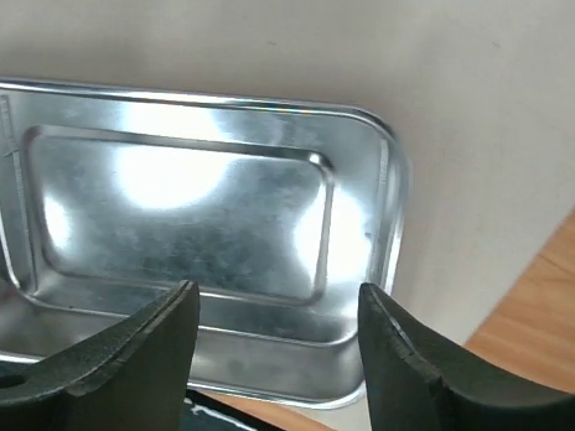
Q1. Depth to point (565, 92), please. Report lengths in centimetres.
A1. 21.6cm

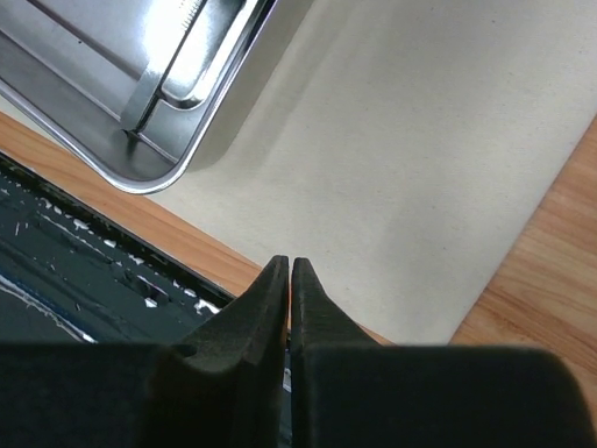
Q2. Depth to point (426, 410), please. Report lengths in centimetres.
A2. 3.1cm

